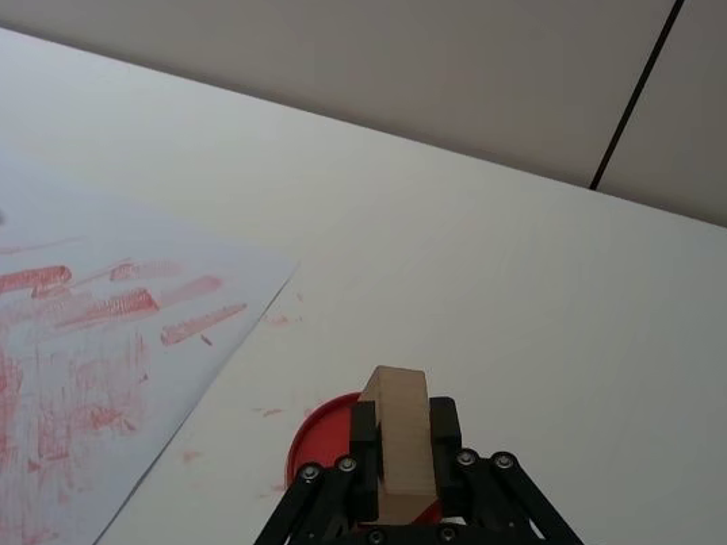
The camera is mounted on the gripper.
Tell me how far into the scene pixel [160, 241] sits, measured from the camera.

Looks like 12.1 inches.

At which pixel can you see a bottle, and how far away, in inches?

This photo doesn't show any bottle.

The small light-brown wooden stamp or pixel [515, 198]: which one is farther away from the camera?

Pixel [515, 198] is deeper.

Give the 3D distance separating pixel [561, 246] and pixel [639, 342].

Best guess: 2.9 inches.

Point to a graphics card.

I can't answer that: there isn't a graphics card in the photo.

